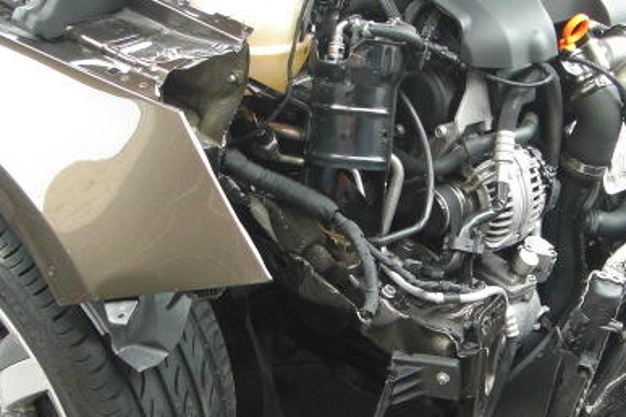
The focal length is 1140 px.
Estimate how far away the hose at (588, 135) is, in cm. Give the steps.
Edges: (606, 82), (593, 177)
Physical span ≈ 14.0 cm
Apparent span = √((606 - 593)² + (177 - 82)²) = 96 px
Depth = focal length × physical span / apparent span = 1140 × 14.0 / 96 = 166.2 cm
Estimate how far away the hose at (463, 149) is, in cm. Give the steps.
Edges: (403, 167), (537, 129)
Physical span ≈ 20.1 cm
Apparent span = √((537 - 403)² + (167 - 129)²) = 139 px
Depth = focal length × physical span / apparent span = 1140 × 20.1 / 139 = 164.8 cm
